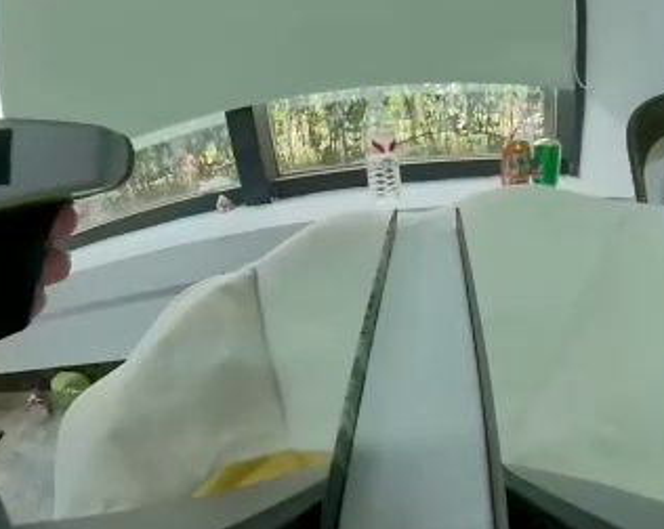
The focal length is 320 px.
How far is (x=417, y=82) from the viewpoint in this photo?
71.5 centimetres

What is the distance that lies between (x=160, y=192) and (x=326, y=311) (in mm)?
850

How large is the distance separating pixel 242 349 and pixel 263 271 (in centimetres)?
11.6

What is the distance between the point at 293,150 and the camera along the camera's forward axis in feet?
3.100

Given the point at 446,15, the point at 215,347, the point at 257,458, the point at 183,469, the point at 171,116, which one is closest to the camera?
the point at 183,469

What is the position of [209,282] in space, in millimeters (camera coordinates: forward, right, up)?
(471, -180, -23)

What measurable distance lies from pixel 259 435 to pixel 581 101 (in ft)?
3.509

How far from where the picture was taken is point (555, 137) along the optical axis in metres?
0.792

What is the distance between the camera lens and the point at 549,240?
28.0 centimetres

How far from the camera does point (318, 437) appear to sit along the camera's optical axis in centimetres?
36.9

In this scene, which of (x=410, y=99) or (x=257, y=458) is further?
(x=410, y=99)

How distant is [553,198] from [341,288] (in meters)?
0.288

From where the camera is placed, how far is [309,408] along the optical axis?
1.271 feet

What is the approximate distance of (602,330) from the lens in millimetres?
206

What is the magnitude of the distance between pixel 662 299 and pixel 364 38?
800 millimetres

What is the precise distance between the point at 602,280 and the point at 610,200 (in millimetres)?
105

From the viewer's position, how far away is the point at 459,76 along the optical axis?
696mm

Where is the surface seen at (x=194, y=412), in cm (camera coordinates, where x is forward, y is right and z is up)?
(36.7, -17.6, -17.3)

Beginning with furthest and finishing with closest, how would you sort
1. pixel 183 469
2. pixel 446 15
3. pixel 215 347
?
pixel 446 15
pixel 215 347
pixel 183 469

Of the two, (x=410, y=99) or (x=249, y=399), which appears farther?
(x=410, y=99)

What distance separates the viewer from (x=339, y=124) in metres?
0.901

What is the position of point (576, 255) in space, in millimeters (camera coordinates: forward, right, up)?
(253, 240, 16)

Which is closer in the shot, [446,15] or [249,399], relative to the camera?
[249,399]
